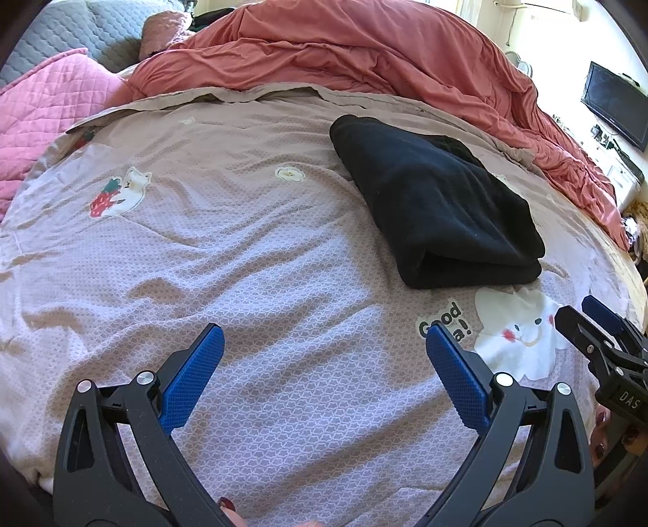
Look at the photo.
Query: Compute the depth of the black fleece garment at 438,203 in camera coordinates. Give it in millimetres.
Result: 168 millimetres
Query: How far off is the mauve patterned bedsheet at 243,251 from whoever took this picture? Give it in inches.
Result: 7.1 inches
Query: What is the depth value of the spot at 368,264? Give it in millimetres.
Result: 191 millimetres
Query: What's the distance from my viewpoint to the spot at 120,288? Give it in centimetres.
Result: 14.1 centimetres
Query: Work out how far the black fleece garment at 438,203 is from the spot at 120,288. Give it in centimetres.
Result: 24.7 centimetres
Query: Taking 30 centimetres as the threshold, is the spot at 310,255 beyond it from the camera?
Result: No
